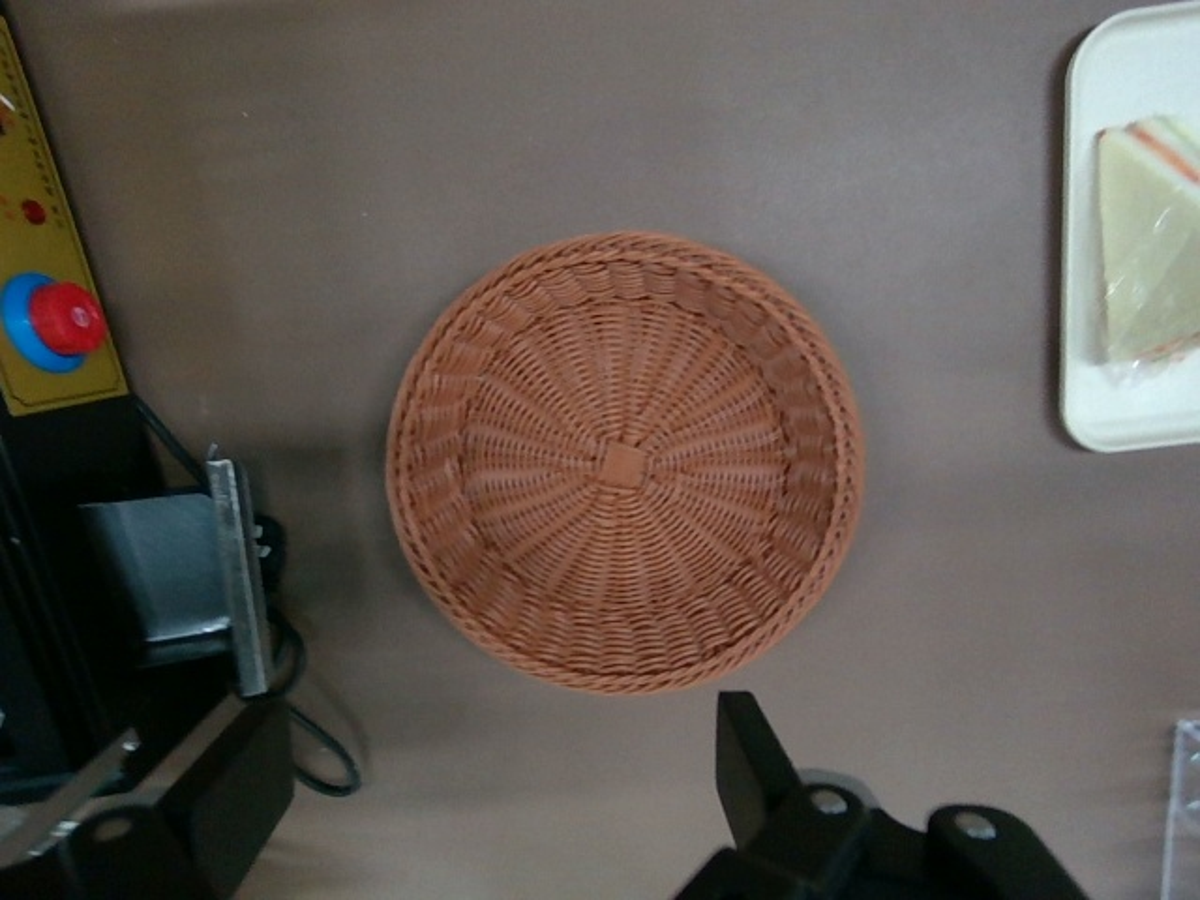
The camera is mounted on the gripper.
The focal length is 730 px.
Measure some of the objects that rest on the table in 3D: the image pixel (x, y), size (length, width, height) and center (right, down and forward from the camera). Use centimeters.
- round wicker basket: [619, 462], [28.3, 28.2, 6.0], [1.6, 1.2, 47.5] cm

